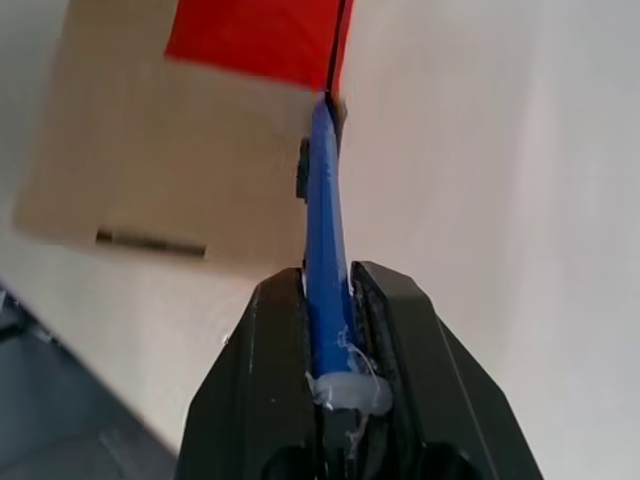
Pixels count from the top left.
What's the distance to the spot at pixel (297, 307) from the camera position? Maybe 0.075 m.
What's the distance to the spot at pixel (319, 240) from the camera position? Maybe 0.090 m.
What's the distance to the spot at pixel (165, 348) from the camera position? Maybe 0.213 m.
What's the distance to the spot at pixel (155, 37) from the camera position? Maybe 0.149 m.
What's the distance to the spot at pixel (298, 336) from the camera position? Maybe 0.069 m.
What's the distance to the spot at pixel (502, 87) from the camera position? Maybe 0.223 m.
